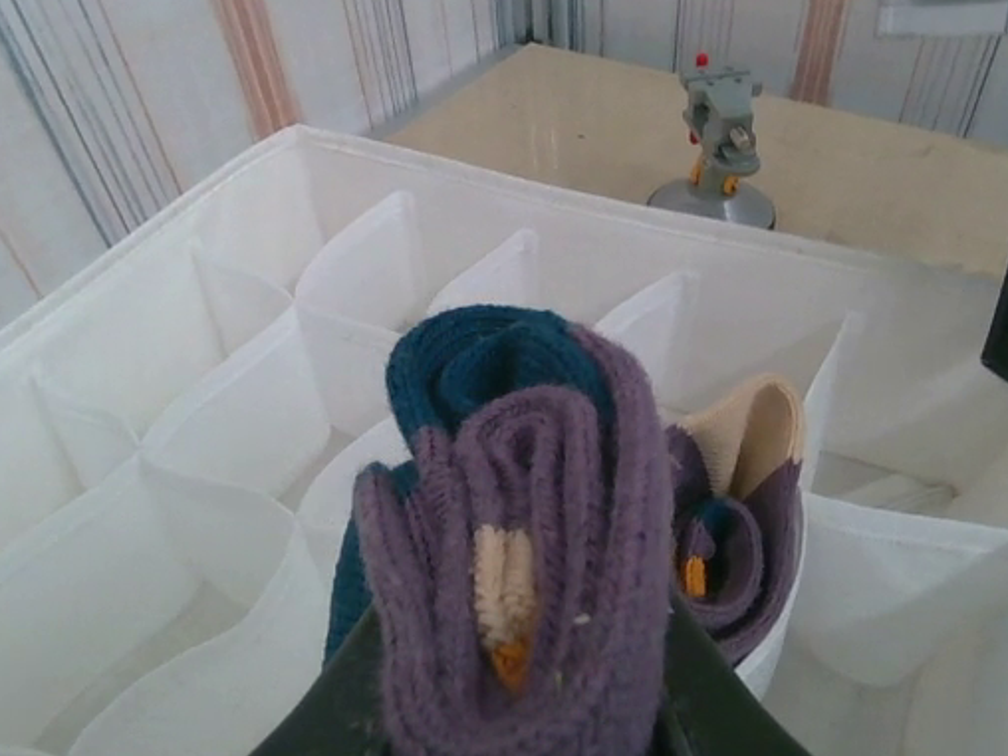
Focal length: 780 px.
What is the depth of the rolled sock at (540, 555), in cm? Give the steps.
True size ≈ 3.1 cm
Edges: (362, 555), (669, 555)
Size in the image = 669 − 362 = 307 px
Distance = focal length × true size ÷ size in the image = 780 × 3.1 ÷ 307 = 7.9 cm
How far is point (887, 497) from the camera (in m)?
0.314
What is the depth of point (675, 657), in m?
0.068
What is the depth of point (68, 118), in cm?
41.3
